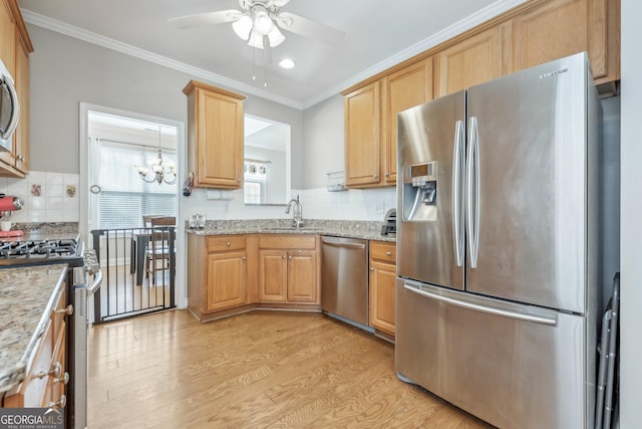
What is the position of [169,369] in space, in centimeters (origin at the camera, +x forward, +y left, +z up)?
(204, 105, -107)

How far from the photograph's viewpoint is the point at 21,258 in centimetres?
119

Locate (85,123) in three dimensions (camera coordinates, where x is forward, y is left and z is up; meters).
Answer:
(2.69, 2.14, 0.83)

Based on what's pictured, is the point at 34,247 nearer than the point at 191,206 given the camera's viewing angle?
Yes

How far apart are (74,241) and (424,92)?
2.71 metres

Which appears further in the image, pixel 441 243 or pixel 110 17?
pixel 110 17

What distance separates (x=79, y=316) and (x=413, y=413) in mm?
1732

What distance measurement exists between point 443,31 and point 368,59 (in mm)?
783

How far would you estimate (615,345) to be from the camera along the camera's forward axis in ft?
4.34

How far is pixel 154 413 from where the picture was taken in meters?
1.61

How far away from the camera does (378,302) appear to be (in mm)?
2480

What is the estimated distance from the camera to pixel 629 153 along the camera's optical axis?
132cm

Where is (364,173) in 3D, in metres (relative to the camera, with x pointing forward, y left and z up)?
(2.96, -0.44, 0.41)

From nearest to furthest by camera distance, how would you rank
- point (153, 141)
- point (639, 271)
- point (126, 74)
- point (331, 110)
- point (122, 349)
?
point (639, 271) → point (122, 349) → point (126, 74) → point (331, 110) → point (153, 141)

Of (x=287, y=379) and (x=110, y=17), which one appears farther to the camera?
(x=110, y=17)

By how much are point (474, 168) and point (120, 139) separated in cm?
653

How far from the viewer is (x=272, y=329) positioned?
9.05ft

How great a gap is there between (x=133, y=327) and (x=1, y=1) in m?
2.53

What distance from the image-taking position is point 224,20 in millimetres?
1996

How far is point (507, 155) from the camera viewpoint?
1.43 metres

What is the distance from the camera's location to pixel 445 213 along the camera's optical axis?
1.65 meters

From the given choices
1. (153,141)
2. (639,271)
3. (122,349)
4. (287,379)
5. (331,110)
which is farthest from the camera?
(153,141)

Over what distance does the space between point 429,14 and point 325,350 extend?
112 inches
